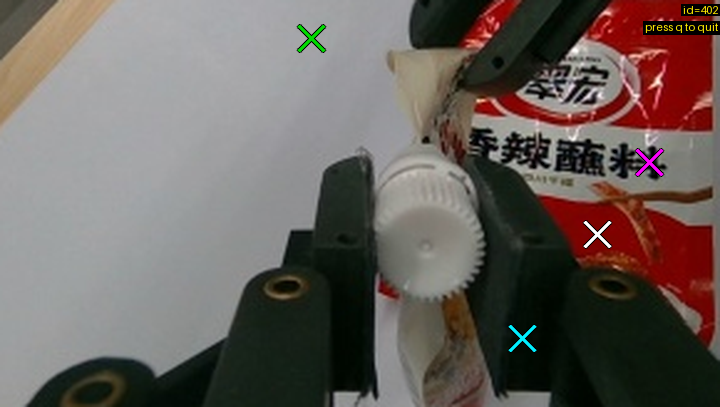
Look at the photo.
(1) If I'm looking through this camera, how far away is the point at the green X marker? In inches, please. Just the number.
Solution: 14.9
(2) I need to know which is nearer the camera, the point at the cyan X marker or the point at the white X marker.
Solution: point at the cyan X marker
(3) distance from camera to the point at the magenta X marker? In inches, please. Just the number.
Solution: 11.0
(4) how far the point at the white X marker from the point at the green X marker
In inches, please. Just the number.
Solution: 9.2
